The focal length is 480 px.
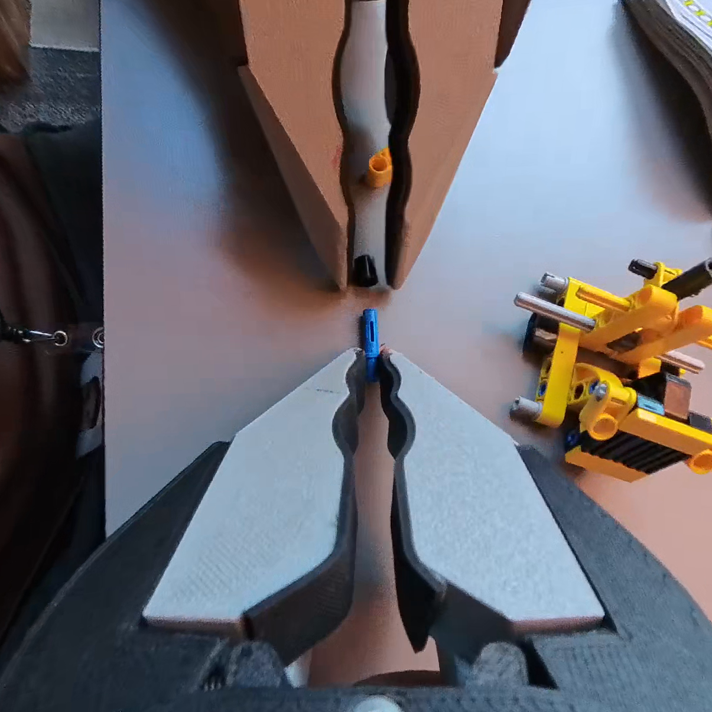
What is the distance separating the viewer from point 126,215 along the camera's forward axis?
0.519 ft

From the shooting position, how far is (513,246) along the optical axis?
17.9 cm

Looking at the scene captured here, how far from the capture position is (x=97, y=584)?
0.220ft

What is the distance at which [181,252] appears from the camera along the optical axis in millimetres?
158

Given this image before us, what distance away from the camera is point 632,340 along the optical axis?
15.4 centimetres

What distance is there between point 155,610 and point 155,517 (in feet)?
0.059

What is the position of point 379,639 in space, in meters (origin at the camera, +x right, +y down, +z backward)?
(0.007, 0.083, -0.130)

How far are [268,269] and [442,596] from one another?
122 millimetres

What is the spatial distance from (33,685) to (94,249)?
0.994 feet

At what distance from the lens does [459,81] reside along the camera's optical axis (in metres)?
0.129

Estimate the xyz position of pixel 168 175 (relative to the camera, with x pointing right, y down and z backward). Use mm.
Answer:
(-61, -58, -165)

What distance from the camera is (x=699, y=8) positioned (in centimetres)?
21.4

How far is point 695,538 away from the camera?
15.5 centimetres

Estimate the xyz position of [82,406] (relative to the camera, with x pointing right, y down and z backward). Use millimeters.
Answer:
(-143, 28, -254)

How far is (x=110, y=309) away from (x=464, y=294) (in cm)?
11.4

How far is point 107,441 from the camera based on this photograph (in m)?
0.136
